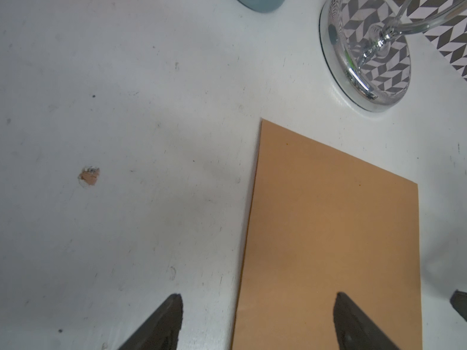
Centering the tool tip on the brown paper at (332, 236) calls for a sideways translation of 9.1 centimeters right.
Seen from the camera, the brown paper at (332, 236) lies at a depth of 20.5 centimeters.
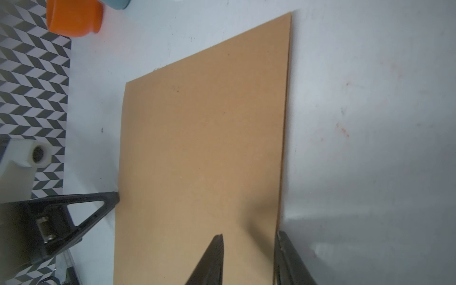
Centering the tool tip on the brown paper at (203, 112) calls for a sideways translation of 3.3 centimeters left.
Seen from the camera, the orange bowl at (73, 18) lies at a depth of 25.9 centimeters.
